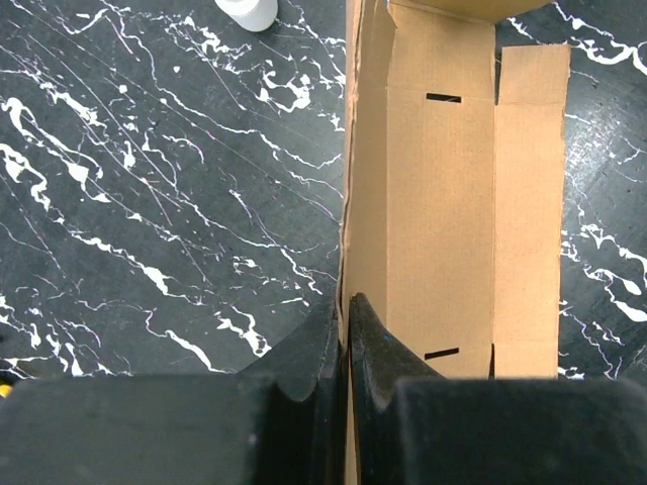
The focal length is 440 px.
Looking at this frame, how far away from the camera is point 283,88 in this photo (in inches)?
13.15

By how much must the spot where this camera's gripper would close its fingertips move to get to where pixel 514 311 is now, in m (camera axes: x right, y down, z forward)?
(0.129, 0.031, 0.155)

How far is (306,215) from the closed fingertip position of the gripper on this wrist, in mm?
199

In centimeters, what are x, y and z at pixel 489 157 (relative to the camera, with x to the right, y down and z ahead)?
(11.5, -5.9, 29.5)

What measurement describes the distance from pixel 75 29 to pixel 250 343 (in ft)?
0.95

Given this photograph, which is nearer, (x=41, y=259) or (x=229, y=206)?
(x=229, y=206)

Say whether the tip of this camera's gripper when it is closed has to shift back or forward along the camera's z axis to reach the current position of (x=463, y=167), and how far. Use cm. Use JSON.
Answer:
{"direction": "forward", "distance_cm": 13.6}

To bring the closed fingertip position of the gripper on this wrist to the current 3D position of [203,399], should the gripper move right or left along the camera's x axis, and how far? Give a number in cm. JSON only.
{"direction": "left", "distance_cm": 1.7}

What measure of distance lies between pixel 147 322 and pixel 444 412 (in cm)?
39.1

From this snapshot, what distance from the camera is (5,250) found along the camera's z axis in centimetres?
40.3

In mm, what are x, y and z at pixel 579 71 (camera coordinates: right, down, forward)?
(177, -119, 290)

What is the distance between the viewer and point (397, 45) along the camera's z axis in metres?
0.26

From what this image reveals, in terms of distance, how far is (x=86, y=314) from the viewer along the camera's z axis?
0.39 metres

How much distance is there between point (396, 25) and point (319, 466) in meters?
0.26

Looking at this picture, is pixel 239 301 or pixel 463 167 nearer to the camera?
pixel 463 167

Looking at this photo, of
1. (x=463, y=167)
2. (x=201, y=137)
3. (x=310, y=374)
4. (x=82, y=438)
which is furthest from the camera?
(x=201, y=137)

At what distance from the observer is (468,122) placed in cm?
28.4

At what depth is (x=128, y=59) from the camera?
356mm

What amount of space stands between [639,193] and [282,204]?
260 millimetres

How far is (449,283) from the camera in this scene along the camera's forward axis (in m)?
0.28

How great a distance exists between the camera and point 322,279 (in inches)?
13.67

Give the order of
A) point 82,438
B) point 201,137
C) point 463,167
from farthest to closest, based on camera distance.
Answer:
point 201,137, point 463,167, point 82,438

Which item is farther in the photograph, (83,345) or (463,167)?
(83,345)

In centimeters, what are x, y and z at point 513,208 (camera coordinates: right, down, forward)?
(13.3, -2.4, 29.8)

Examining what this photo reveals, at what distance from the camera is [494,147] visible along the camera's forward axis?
296 millimetres

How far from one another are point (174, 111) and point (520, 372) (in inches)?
13.05

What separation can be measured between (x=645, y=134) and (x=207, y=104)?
320 mm
